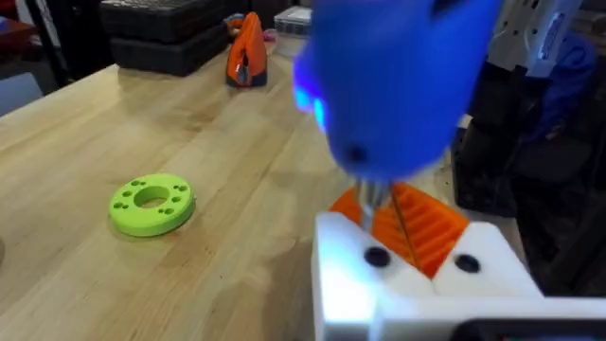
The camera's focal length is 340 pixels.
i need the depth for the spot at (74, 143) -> 50.0 cm
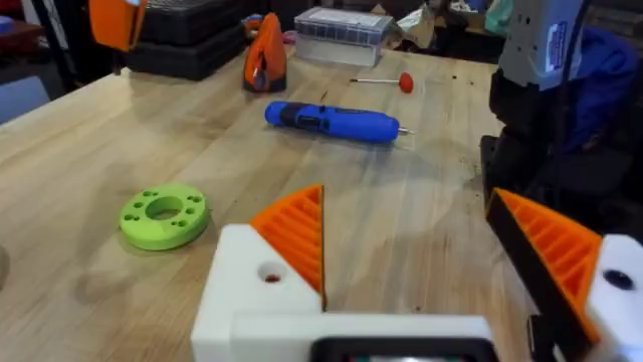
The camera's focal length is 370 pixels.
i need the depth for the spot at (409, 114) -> 64.2 cm
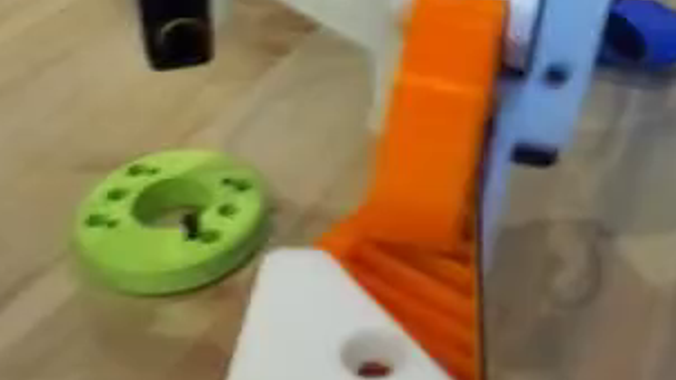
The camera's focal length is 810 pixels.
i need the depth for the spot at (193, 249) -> 39.2 cm
